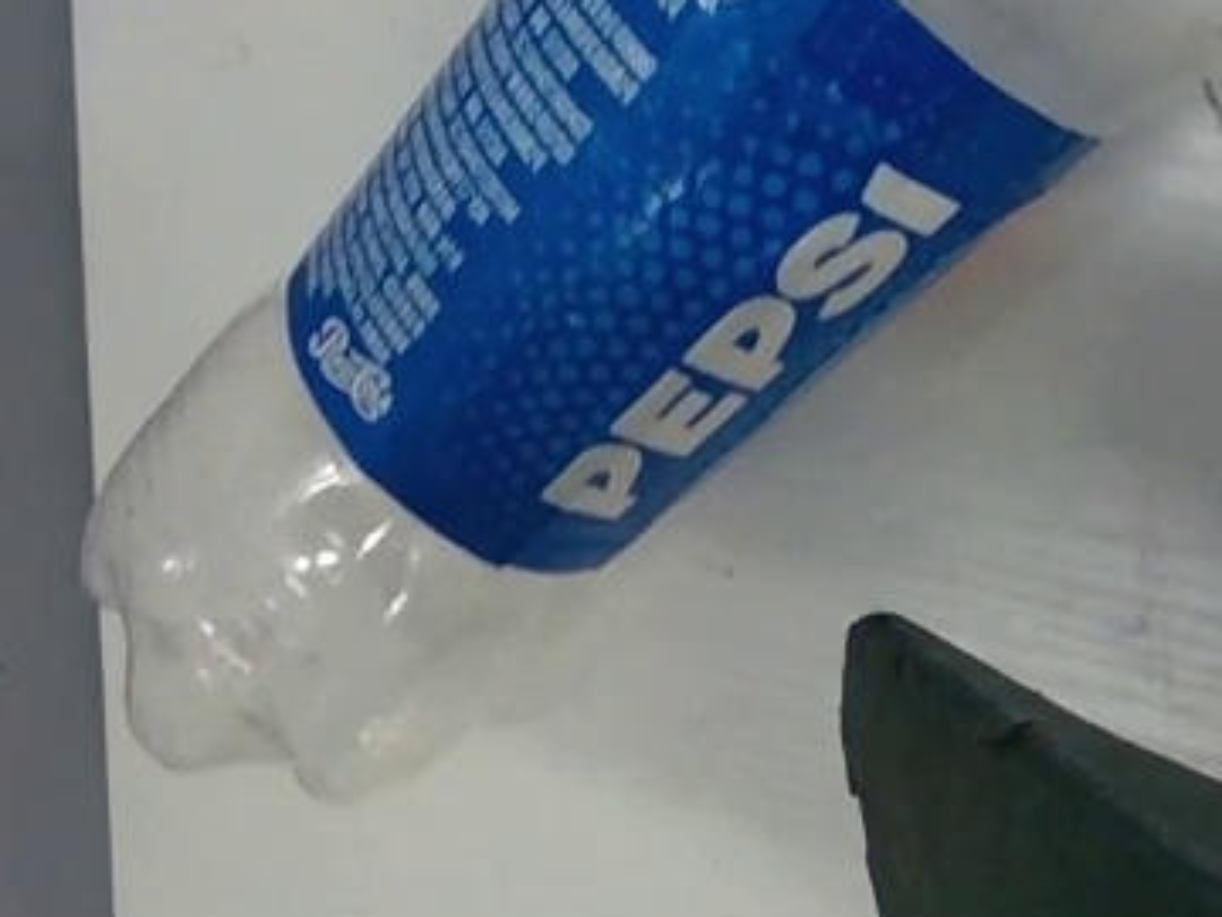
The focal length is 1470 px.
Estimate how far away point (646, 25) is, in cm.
13.7
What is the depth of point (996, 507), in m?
0.186
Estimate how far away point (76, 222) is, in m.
0.318
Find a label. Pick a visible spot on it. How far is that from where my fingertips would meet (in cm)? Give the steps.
Where the fingertips would meet: pixel (402, 637), depth ≈ 14.9 cm
Label: pixel (697, 161), depth ≈ 13.9 cm
Forward = object depth - fingertip depth = 13.9 - 14.9 = -1.0 cm
Right of the fingertips ≈ 2.8 cm
Down from the fingertips ≈ -4.6 cm
Distance = √(forward² + right² + down²) = √((-1.0)² + 2.8² + (-4.6)²) = 5.5 cm
